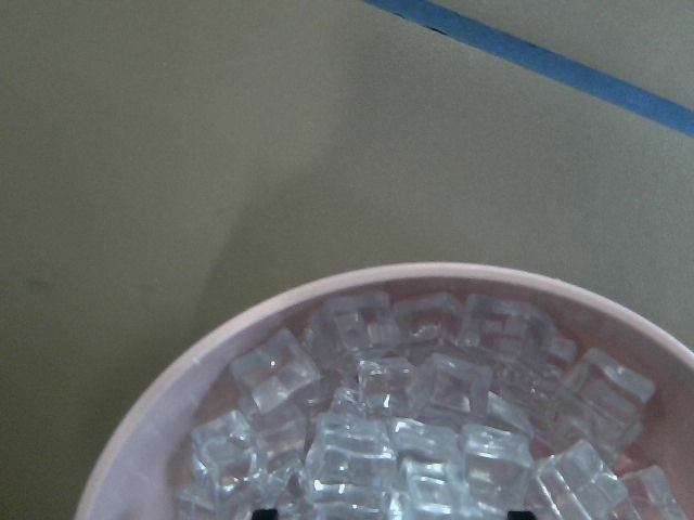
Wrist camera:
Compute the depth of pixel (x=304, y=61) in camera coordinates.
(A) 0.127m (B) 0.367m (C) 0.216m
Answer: C
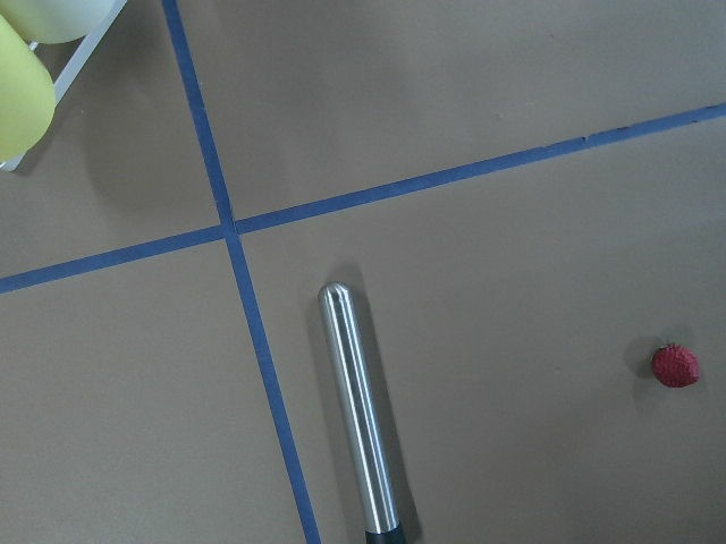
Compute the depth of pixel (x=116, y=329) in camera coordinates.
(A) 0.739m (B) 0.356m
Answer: B
